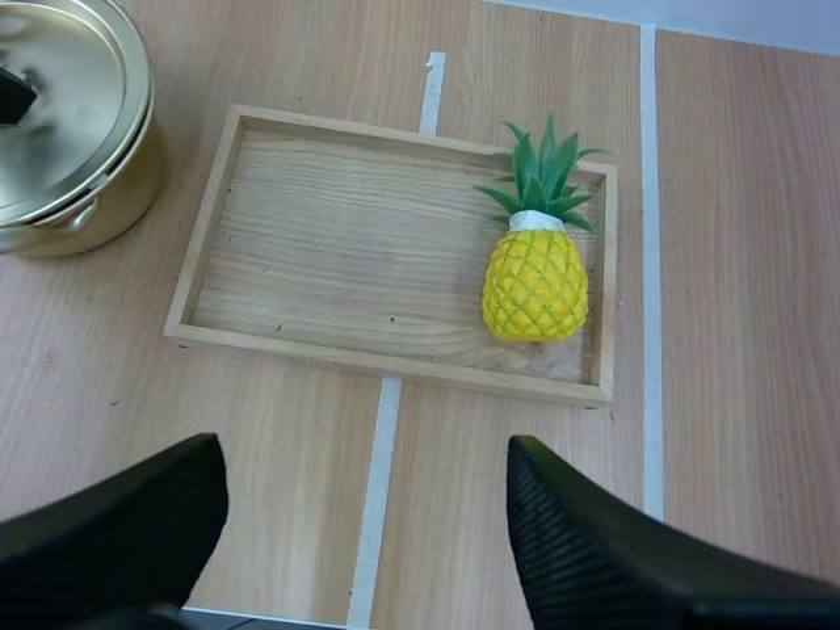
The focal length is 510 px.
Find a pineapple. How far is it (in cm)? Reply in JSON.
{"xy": [534, 301], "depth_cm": 26.6}
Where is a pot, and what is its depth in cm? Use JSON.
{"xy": [80, 134], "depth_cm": 26.5}
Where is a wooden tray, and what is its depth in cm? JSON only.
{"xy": [345, 236], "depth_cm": 32.7}
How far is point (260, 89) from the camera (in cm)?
36.3
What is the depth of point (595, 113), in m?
0.378
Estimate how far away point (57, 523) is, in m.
0.070
